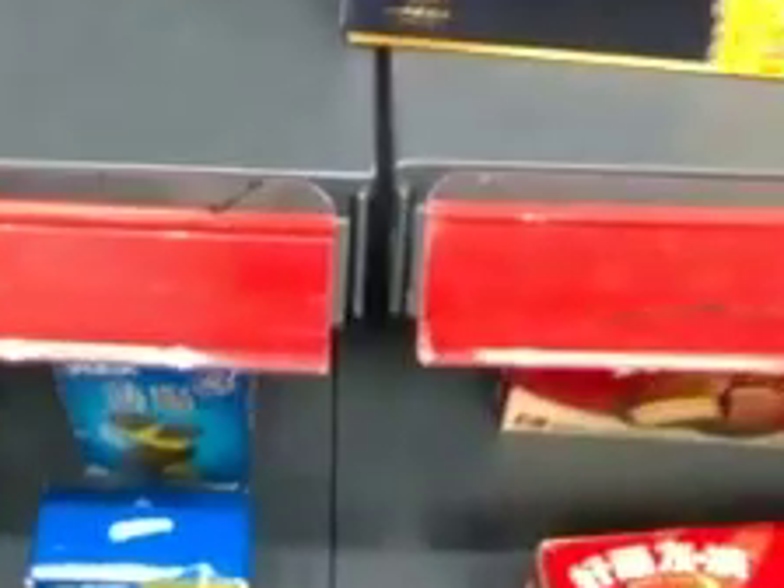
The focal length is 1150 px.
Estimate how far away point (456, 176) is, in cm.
25.6
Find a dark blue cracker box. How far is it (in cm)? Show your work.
Position in the image: (138, 572)
Edges: (29, 586), (250, 586)
Apparent size = 250 - 29 = 221 px
True size ≈ 9.8 cm
Depth = focal length * true size / apparent size = 1150 * 9.8 / 221 = 51.0 cm
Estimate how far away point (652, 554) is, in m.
0.522
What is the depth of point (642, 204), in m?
0.259
